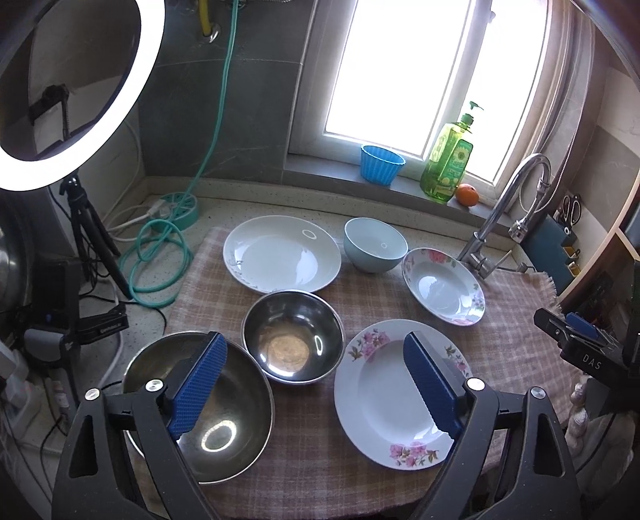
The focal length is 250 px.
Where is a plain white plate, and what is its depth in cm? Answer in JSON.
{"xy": [279, 254], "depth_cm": 40.3}
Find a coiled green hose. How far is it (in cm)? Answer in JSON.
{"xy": [159, 256], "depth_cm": 38.6}
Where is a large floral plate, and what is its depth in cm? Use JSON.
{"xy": [395, 400], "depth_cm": 25.9}
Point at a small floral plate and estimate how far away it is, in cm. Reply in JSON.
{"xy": [442, 286], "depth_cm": 42.6}
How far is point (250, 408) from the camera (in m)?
0.194
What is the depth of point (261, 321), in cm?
27.0
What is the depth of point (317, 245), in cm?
42.0
